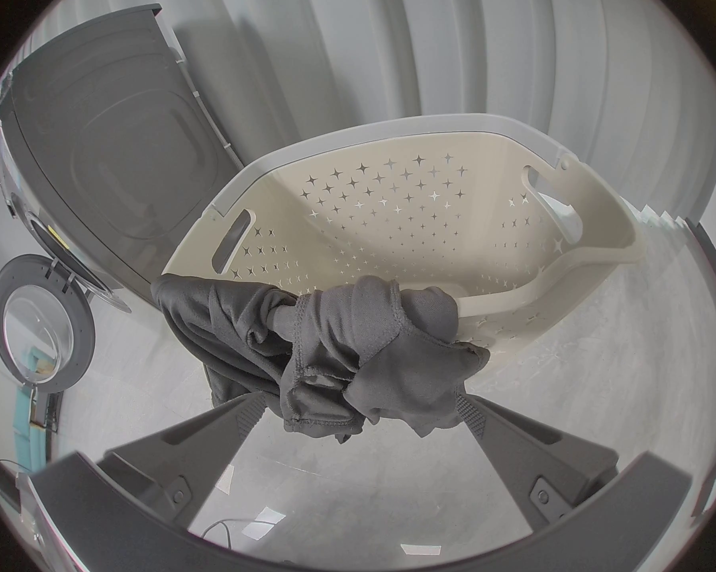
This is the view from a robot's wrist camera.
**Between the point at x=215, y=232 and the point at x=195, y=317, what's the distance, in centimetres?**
14.4 cm

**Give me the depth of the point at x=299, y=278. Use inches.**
15.3 in

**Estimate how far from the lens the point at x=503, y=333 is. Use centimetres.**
14.5 cm

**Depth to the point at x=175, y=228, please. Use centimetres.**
30.6 cm

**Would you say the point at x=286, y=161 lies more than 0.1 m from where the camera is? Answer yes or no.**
yes

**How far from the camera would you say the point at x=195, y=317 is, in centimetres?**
12.0 cm

